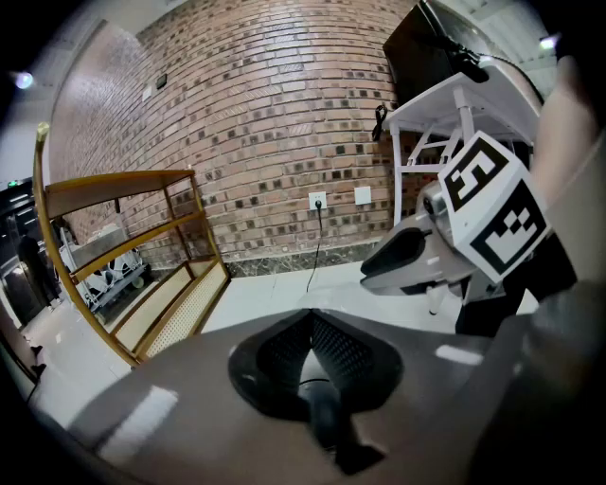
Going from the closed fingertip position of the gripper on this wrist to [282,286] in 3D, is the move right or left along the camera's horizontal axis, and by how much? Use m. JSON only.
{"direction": "left", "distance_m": 0.133}

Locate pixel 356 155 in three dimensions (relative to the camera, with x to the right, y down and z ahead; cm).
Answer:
(24.5, -41.5, 62.1)

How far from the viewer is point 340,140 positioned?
59.3 centimetres

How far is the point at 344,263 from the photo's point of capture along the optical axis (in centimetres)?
82.9

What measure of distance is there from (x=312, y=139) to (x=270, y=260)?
674mm

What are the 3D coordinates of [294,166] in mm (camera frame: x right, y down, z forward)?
(-60, -354, 636)

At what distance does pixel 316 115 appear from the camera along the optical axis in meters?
0.542

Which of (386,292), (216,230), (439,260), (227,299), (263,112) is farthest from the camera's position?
(216,230)

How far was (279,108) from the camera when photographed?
20.61 inches

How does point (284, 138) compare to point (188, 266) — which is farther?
point (188, 266)

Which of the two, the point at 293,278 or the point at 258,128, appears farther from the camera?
the point at 293,278

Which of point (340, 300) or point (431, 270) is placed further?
point (340, 300)

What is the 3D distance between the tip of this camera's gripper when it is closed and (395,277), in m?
0.086

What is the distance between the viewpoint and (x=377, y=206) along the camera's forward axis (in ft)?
2.365

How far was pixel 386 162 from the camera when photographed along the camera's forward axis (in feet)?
2.071

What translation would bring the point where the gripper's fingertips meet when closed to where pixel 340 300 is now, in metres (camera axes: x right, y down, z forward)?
(0.137, 0.206, 0.467)

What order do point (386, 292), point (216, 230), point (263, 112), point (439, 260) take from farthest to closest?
point (216, 230)
point (263, 112)
point (386, 292)
point (439, 260)

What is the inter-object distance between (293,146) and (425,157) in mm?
750

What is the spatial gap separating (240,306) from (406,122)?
1.120 metres

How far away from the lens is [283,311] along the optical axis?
0.572m

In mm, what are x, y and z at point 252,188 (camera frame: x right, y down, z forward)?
(-271, -258, 669)

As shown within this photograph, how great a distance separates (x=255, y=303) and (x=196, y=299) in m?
0.265

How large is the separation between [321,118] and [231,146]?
0.452 metres

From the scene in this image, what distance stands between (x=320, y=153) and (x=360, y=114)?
295 mm

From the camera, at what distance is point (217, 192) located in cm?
66.5

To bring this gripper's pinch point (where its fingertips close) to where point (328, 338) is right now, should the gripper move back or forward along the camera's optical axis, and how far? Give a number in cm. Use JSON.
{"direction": "back", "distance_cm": 2.6}

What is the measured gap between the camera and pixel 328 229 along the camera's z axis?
0.763 metres
